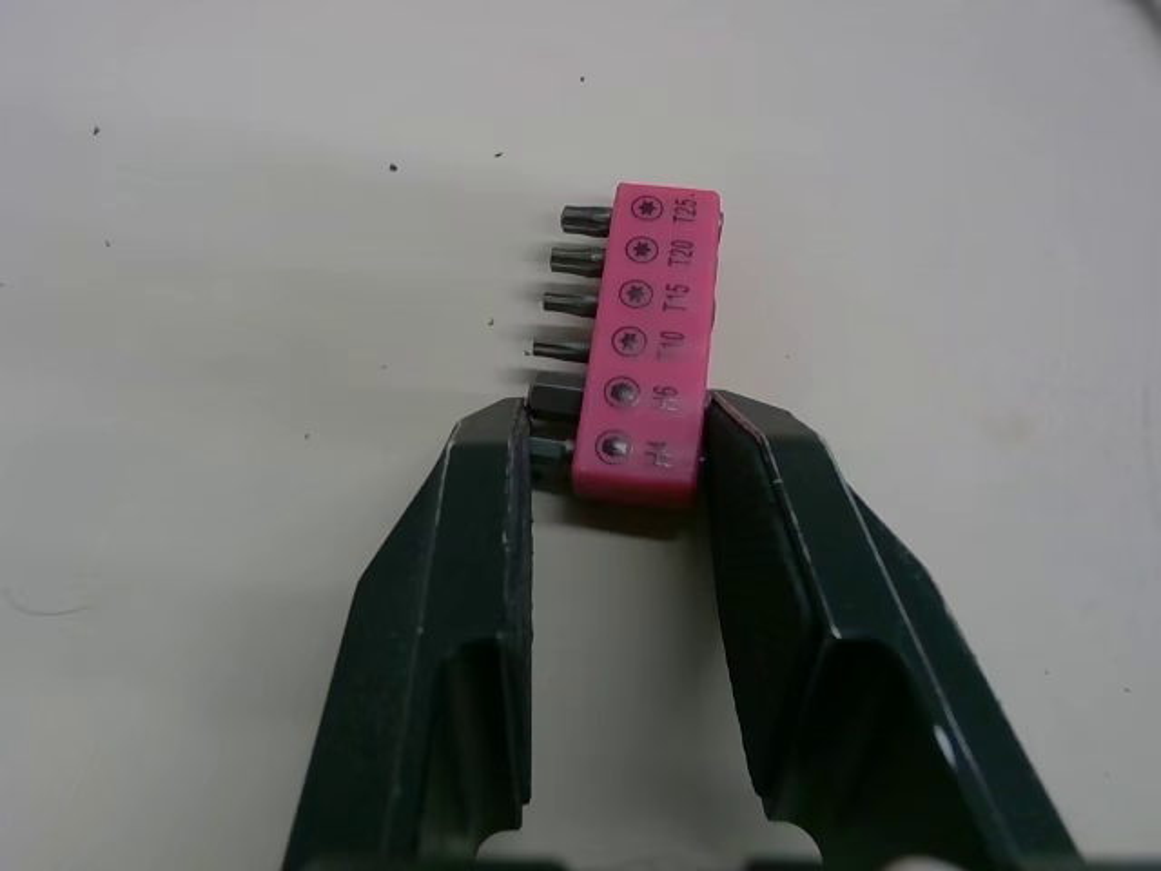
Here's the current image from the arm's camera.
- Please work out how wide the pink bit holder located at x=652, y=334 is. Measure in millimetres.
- Approximately 15 mm.
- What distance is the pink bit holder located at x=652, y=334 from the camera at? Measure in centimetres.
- Approximately 9 cm.
